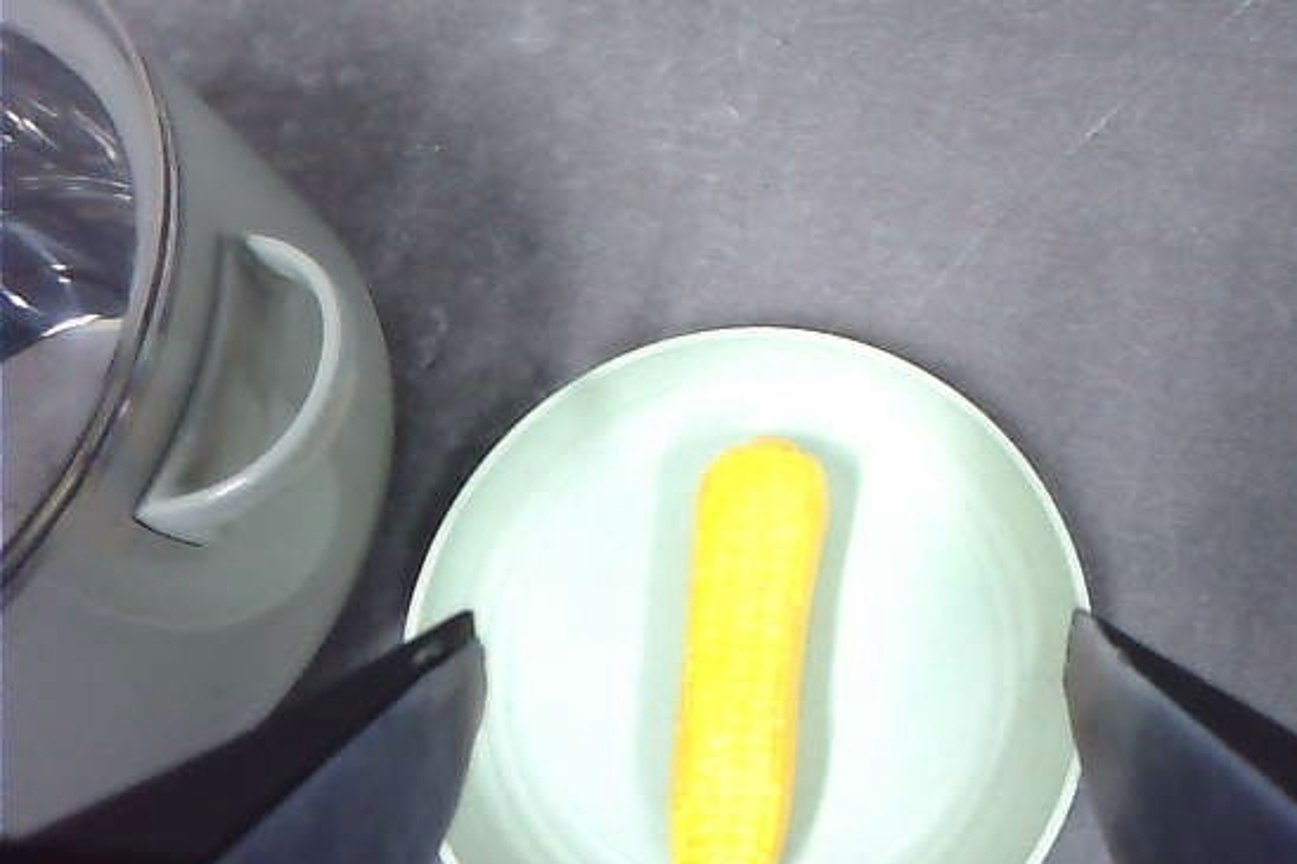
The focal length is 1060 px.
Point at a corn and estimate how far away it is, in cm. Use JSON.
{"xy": [760, 519], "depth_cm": 30.9}
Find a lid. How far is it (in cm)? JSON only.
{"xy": [81, 138], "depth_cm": 32.6}
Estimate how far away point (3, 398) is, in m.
0.370
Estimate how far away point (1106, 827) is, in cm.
12.0
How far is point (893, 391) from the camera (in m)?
0.341
